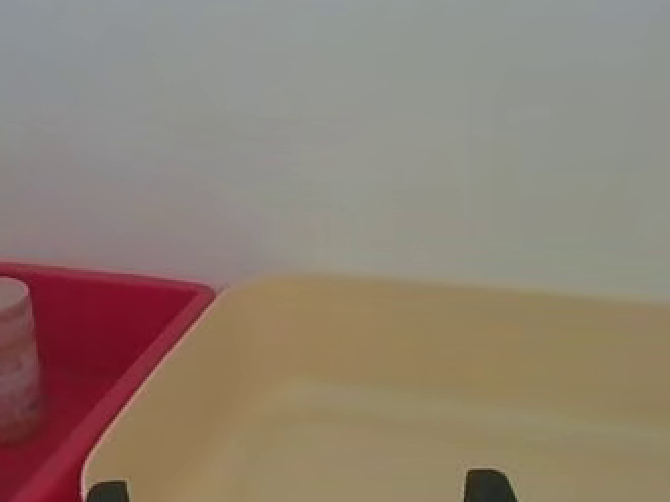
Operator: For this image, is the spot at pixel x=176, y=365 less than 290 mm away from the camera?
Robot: No
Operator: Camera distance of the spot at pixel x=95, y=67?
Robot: 446 mm
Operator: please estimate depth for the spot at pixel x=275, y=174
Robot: 454 mm
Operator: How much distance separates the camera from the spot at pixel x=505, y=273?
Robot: 448 mm
